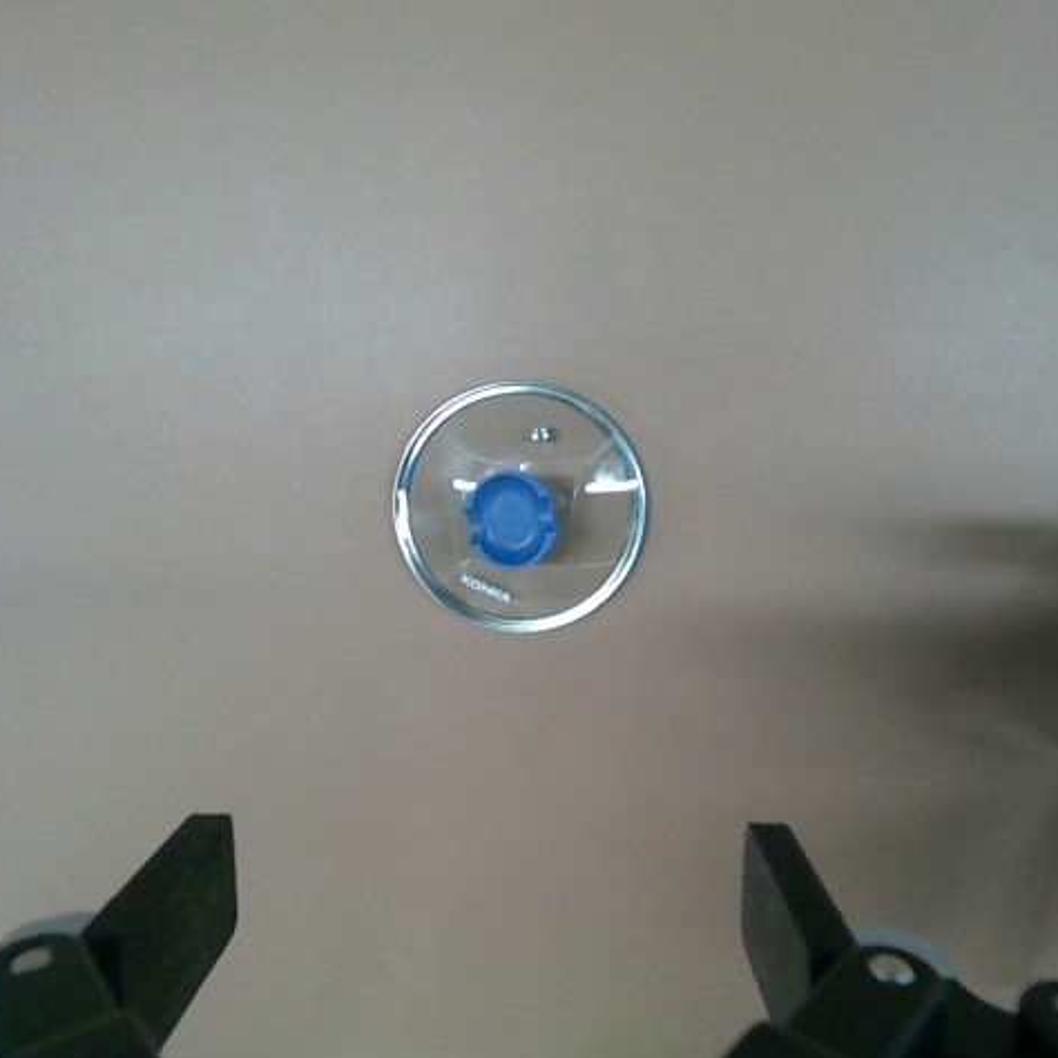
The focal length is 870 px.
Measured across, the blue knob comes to 5.8 centimeters.
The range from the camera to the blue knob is 54.6 centimeters.
